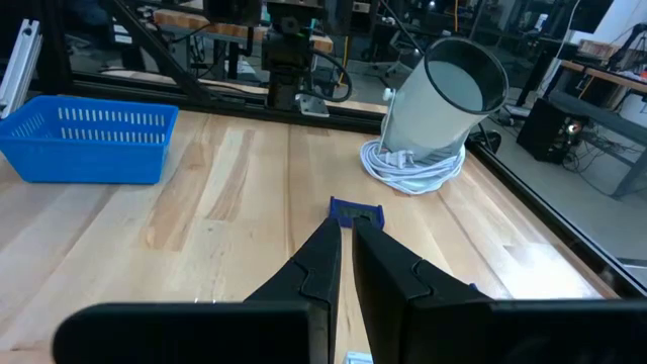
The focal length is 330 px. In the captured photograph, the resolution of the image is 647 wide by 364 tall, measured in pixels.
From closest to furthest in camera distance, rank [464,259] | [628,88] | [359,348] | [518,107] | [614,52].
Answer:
[359,348]
[464,259]
[628,88]
[614,52]
[518,107]

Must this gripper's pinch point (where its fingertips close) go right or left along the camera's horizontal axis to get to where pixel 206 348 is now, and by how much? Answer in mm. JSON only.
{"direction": "left", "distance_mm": 23}

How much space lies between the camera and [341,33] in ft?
1.147

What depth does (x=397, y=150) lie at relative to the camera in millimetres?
471

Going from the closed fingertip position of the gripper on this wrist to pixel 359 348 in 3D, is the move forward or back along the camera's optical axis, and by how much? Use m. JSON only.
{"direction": "forward", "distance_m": 0.137}

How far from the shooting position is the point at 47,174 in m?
0.329

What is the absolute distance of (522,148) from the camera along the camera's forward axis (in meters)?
3.298

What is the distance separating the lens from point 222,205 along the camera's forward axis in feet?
1.178

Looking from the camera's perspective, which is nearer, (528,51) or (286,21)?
(286,21)

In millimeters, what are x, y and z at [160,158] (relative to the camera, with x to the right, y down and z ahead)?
(-170, -23, 346)

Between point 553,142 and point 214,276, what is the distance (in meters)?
3.474

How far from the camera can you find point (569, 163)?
3.062 metres

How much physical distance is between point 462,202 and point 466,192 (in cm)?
3.6

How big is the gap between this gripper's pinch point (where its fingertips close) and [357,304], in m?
0.193

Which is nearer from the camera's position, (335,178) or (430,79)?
(430,79)

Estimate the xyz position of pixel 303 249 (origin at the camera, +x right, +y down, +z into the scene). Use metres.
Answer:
(-0.004, 0.017, 0.082)

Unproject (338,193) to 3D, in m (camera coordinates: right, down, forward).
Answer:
(0.021, 0.018, 0.422)

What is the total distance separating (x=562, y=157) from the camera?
9.971 feet

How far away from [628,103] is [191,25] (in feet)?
11.593

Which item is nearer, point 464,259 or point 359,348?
point 359,348

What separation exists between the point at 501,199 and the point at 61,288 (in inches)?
20.57

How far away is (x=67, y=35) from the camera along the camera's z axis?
1.657 ft

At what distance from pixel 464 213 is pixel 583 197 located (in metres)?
2.852

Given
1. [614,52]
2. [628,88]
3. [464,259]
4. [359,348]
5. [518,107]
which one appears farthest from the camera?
[518,107]

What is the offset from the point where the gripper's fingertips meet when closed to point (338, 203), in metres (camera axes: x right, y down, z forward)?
(0.008, 0.009, 0.268)

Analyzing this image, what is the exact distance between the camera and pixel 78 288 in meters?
0.246

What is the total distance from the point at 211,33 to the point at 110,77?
0.871 metres
